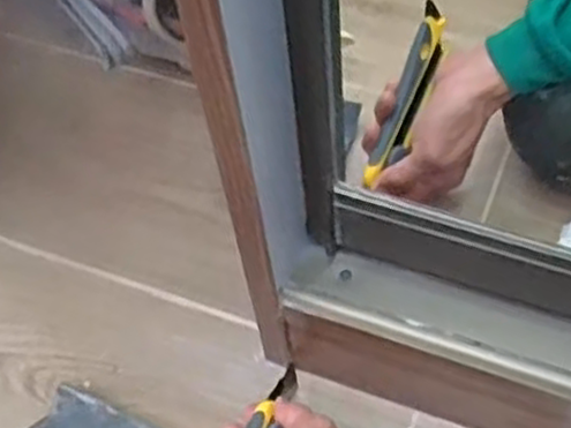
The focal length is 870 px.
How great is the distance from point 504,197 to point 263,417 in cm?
28.2

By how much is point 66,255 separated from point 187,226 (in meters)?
0.099

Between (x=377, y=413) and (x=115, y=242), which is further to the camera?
(x=115, y=242)

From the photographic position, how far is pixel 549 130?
63.1 centimetres

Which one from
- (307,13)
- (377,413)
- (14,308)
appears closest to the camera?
(307,13)

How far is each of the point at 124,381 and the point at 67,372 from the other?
0.043 metres

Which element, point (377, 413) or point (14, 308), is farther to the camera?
point (14, 308)

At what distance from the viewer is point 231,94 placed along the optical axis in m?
0.394

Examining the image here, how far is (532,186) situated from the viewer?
700 mm

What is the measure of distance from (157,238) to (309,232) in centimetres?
19.9

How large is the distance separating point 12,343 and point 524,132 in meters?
0.419

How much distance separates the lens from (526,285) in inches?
20.96

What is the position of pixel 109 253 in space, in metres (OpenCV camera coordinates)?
(-0.141, 0.032, 0.707)

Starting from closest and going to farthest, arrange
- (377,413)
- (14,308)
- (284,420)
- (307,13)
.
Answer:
1. (307,13)
2. (284,420)
3. (377,413)
4. (14,308)

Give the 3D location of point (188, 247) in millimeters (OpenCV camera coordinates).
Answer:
(-77, 27, 698)

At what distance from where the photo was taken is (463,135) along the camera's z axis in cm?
62.3

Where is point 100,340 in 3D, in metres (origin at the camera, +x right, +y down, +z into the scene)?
(-0.138, 0.095, 0.659)

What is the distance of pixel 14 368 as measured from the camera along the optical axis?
25.64 inches

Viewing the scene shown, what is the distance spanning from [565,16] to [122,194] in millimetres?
381

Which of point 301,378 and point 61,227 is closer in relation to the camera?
point 301,378

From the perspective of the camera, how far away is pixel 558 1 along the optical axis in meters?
0.588

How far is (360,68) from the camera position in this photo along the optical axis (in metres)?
0.791

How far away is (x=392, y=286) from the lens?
54.7 cm
